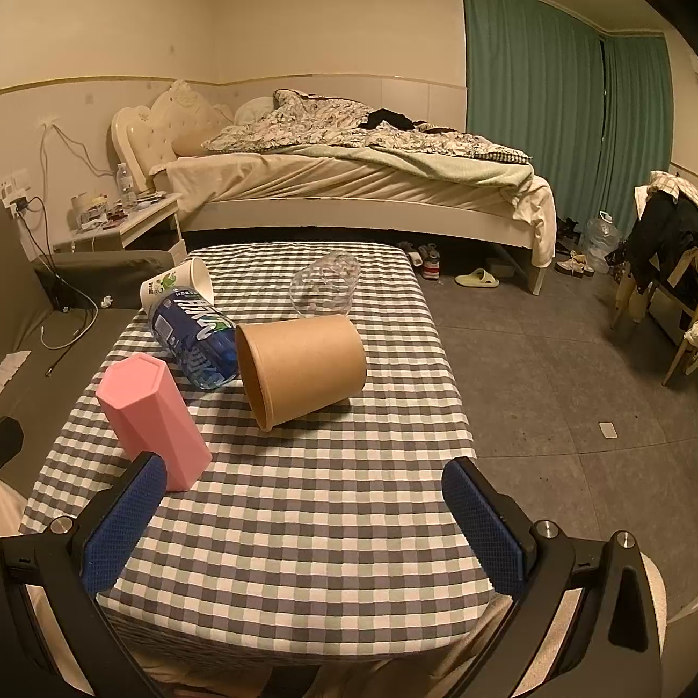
Input: Were the brown paper cup at x=303, y=368 swapped with the blue-labelled cup at x=196, y=335, would the brown paper cup at x=303, y=368 move toward the left side of the frame?
Output: Yes
Input: Is there more horizontal room between the pink hexagonal cup at x=151, y=421 and the right edge of the photo than between it and the left edge?
Output: Yes
Input: If the camera photo were rotated 360 degrees, which side of the brown paper cup at x=303, y=368 would the blue-labelled cup at x=196, y=335 appear on: left or right?
Output: Left
